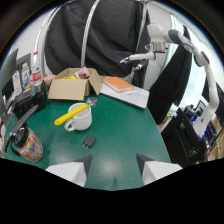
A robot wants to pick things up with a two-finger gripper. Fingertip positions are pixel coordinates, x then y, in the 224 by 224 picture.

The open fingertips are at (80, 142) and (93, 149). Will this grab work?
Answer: Yes

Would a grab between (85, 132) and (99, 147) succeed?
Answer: No

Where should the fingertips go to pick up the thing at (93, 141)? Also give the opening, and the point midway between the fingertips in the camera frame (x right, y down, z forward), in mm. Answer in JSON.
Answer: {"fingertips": [[82, 148], [98, 138]], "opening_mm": 72, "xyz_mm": [-79, 114, 303]}

